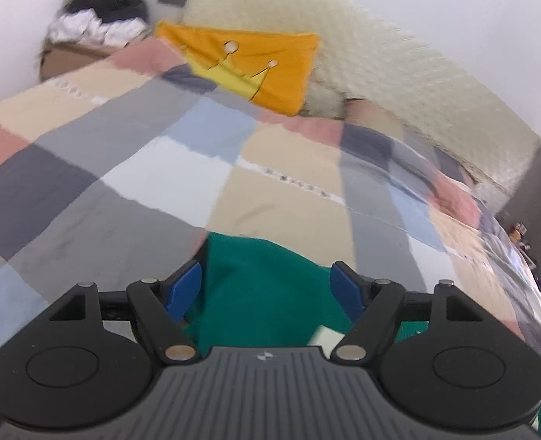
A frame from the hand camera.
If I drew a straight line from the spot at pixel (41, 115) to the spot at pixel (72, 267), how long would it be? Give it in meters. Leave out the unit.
0.373
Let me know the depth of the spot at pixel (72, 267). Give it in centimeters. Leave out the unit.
24.3
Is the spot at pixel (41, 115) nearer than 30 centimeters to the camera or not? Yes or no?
No
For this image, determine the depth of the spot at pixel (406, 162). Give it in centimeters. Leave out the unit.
81.2
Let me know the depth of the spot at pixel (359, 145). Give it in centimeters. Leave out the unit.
80.1
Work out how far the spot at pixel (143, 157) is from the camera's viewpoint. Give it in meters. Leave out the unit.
0.437
